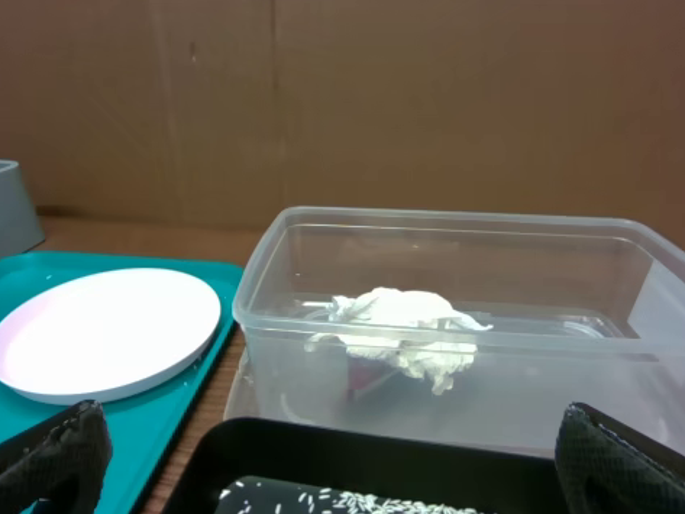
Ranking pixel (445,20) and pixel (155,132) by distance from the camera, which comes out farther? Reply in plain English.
It's pixel (155,132).
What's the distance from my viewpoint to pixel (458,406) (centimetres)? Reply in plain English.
The depth is 28.7 cm.
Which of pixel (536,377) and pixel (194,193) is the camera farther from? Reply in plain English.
Pixel (194,193) is more distant.
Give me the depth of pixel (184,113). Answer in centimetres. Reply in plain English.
It's about 58.8 cm away.
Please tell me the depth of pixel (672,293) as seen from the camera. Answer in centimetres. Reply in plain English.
It's about 34.2 cm away.
